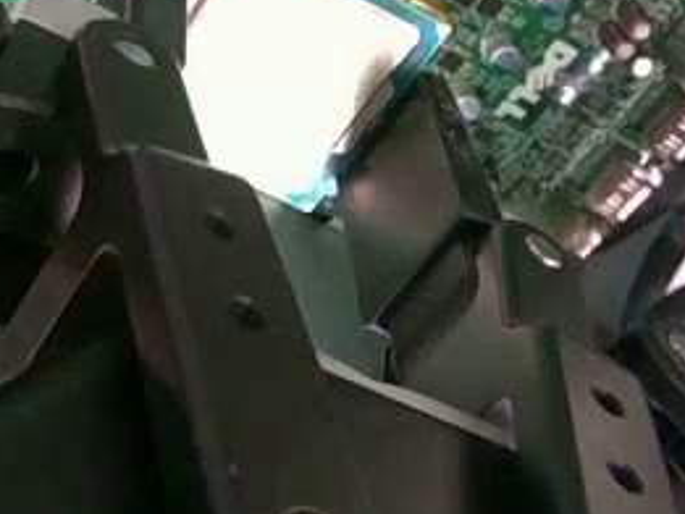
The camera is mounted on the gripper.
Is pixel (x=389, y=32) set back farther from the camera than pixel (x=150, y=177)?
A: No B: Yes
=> B
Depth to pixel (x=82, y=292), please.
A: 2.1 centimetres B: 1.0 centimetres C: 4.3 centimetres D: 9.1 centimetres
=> D
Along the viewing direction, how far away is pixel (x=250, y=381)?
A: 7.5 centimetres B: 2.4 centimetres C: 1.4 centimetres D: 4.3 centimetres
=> A
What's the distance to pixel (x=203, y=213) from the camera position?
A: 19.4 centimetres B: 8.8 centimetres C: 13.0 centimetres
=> B
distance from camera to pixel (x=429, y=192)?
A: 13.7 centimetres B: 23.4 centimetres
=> A
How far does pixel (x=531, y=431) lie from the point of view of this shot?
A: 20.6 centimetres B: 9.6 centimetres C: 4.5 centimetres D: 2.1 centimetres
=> B
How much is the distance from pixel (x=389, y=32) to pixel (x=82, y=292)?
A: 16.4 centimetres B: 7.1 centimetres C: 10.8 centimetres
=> B
